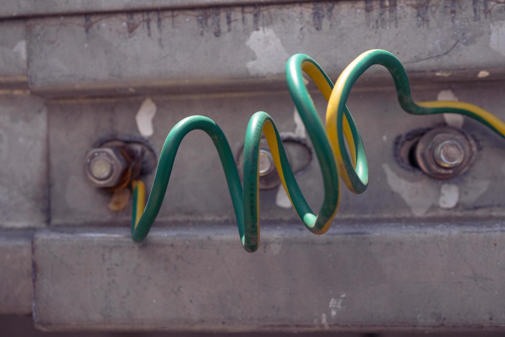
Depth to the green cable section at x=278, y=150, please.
Around 17.2 centimeters.
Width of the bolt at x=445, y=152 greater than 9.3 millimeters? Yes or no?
Yes
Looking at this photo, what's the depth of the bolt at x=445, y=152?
Roughly 19.5 centimeters.
